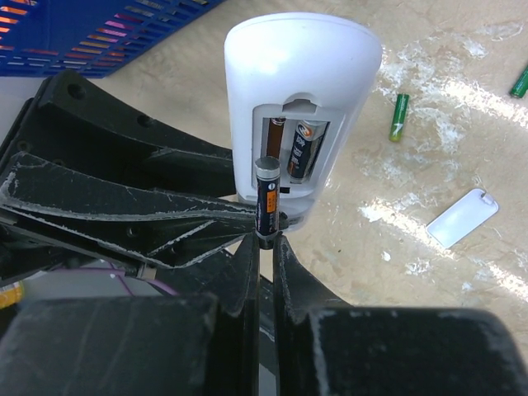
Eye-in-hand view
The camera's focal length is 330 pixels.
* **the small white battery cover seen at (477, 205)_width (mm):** 28
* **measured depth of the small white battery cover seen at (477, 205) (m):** 0.29
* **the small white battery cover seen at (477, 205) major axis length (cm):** 6
